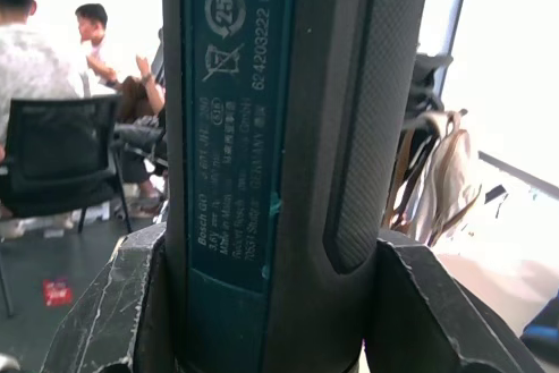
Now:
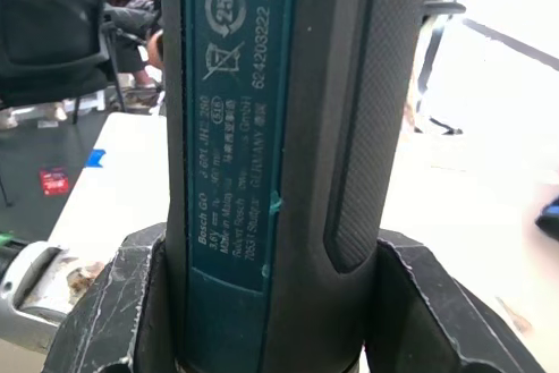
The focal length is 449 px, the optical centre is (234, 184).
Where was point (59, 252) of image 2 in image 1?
out of view
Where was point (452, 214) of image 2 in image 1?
hidden
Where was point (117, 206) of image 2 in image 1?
hidden
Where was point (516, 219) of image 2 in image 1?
hidden
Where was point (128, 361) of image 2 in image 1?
on the gripper
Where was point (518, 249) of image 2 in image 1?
hidden
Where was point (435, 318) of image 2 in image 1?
on the gripper
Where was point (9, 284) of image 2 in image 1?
out of view
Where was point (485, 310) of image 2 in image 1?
on the gripper
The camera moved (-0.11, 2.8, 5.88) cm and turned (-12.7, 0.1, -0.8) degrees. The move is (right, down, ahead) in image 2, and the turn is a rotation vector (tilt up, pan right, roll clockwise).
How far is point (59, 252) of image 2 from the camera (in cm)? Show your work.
Match in image 1: out of view, so can't triangulate
Estimated depth ~ 26.0 cm
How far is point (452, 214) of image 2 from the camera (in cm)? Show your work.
Match in image 1: hidden, so can't triangulate
Estimated depth ~ 48.5 cm
